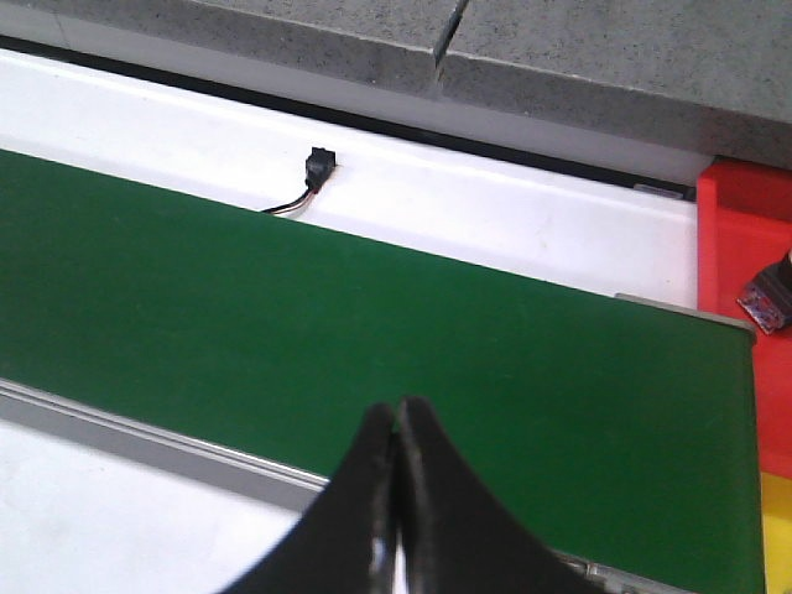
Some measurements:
### fingertips—the belt near [373, 334] distance, in cm? Answer in JSON.
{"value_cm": 22.0}

